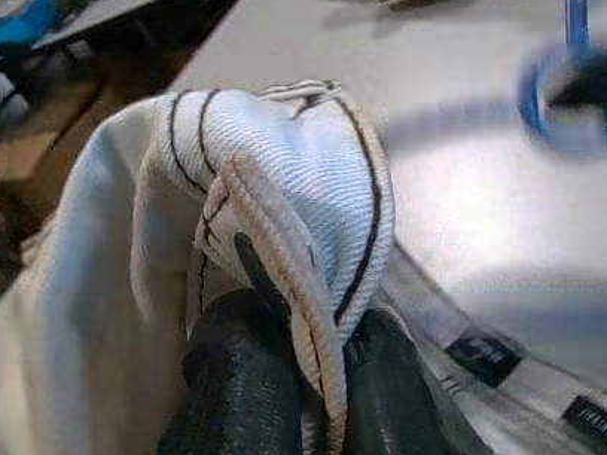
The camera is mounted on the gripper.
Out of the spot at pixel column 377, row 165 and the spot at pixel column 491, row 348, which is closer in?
Closer: the spot at pixel column 377, row 165
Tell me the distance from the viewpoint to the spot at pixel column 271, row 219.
I'd say 3in.
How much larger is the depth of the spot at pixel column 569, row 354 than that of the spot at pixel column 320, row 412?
About 11in.
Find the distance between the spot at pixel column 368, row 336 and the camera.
Looks like 3in.
